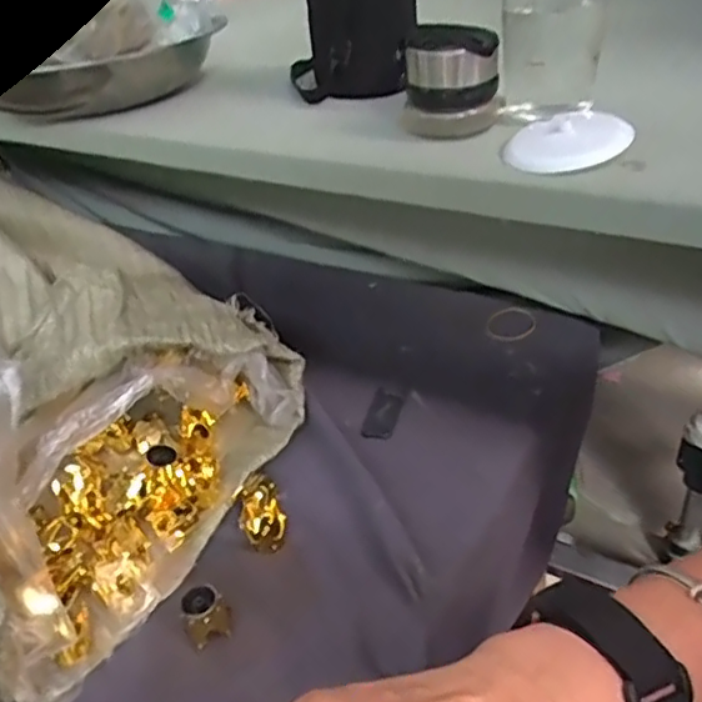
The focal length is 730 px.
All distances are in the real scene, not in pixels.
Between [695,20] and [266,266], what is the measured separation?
25.96 inches

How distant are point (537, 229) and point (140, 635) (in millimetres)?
339

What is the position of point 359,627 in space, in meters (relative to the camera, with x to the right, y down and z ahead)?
(0.004, 0.153, 0.401)

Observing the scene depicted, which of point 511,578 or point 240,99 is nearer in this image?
point 511,578

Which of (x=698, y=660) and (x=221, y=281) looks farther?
(x=221, y=281)

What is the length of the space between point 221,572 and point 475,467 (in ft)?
0.617

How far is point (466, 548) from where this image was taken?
461 millimetres

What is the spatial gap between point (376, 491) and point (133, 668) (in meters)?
0.175

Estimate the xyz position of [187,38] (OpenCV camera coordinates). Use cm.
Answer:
(-14.1, -27.0, 62.7)

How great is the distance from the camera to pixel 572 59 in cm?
49.9

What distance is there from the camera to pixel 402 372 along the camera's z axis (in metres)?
0.592

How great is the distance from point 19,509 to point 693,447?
2.469 feet

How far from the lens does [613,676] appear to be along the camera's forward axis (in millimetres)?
250

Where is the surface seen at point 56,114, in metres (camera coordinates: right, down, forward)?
(-0.247, -0.199, 0.611)

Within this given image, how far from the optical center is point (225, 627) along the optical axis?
1.348 feet

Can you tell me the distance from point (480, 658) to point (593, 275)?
0.338 m

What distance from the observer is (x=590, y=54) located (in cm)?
49.9

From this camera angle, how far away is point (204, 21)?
2.148ft

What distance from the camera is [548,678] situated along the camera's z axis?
0.813 feet

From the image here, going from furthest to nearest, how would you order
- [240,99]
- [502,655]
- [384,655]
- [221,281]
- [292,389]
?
[221,281], [240,99], [292,389], [384,655], [502,655]

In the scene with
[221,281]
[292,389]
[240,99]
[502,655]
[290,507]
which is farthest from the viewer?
[221,281]

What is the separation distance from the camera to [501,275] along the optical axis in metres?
0.600

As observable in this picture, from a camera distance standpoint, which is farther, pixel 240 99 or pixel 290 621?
pixel 240 99
